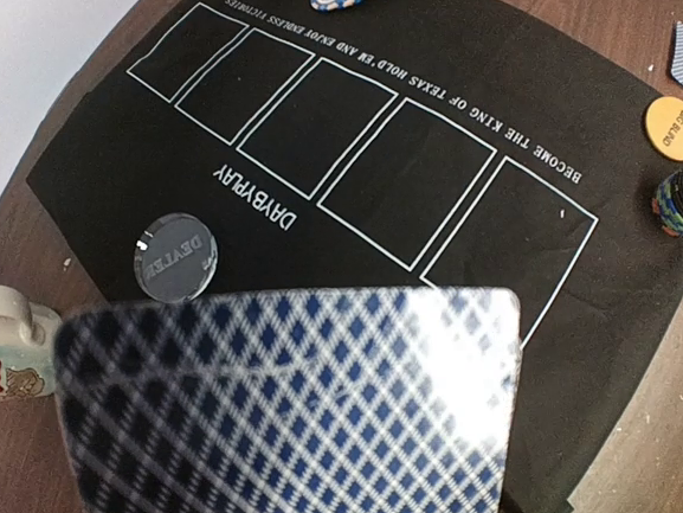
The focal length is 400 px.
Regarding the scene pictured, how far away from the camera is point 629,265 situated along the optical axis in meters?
0.197

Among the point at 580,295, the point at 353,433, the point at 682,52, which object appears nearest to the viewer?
the point at 353,433

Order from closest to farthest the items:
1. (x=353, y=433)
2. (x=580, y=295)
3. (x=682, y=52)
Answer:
1. (x=353, y=433)
2. (x=580, y=295)
3. (x=682, y=52)

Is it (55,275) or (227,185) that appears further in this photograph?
(55,275)

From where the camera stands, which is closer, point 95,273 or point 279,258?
point 279,258

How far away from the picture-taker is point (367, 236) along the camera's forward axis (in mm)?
233

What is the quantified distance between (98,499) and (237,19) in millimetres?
362

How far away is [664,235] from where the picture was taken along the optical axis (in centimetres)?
19.6

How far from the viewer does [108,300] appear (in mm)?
256

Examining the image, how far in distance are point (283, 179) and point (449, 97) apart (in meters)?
0.123

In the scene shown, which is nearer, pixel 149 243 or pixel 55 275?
pixel 149 243

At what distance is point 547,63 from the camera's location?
239mm

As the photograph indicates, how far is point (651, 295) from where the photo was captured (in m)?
0.189

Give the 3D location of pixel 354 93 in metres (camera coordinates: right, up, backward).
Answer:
(0.008, 0.113, -0.261)

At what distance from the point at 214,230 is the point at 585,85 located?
0.278m

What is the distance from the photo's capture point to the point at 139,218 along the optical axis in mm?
266

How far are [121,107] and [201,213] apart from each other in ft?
0.473

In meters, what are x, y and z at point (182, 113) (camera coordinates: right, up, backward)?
(-0.125, 0.112, -0.283)

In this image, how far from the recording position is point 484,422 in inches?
2.07

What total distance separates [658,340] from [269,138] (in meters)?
0.285

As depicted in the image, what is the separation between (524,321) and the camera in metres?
0.202

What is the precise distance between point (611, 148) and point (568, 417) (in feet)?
0.570

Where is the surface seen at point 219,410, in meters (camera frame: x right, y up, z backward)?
(-0.015, -0.018, -0.043)
